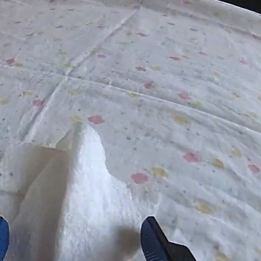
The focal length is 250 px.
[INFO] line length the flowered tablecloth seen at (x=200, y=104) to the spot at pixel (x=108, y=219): 12.3 cm
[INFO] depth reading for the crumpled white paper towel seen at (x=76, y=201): 10.8 cm
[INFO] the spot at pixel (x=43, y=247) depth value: 9.7 cm
